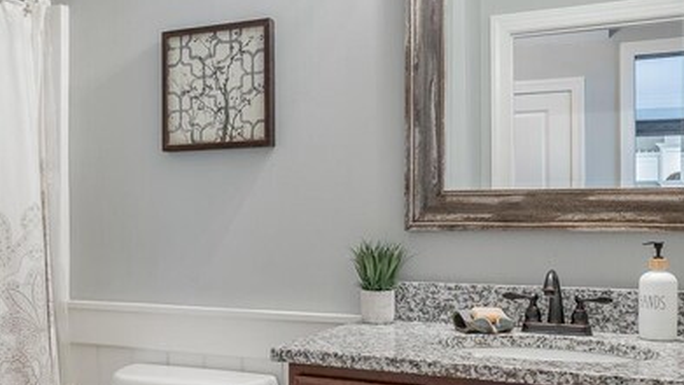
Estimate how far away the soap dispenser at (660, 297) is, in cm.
172.7
